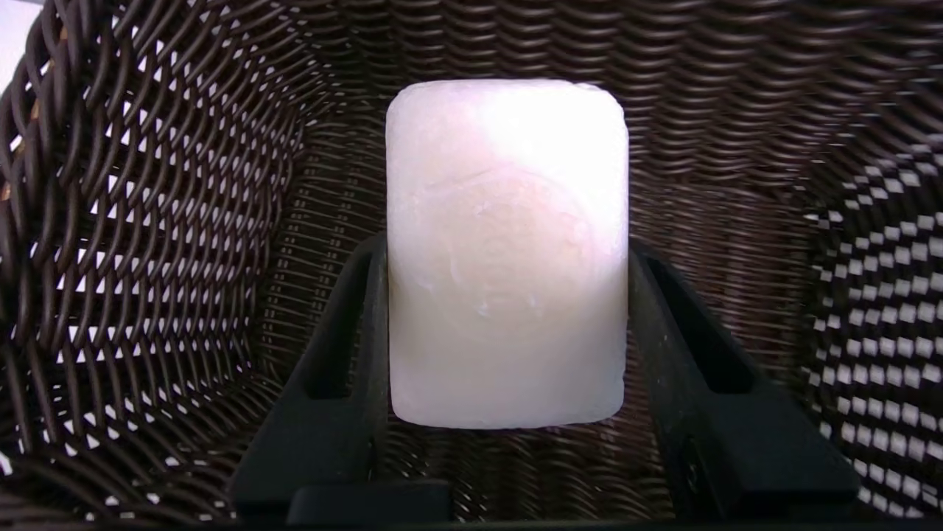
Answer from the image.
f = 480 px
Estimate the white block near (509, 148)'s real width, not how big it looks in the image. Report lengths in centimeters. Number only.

7.7

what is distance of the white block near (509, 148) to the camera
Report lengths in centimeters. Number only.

14.9

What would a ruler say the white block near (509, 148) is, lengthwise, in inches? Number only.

4.4

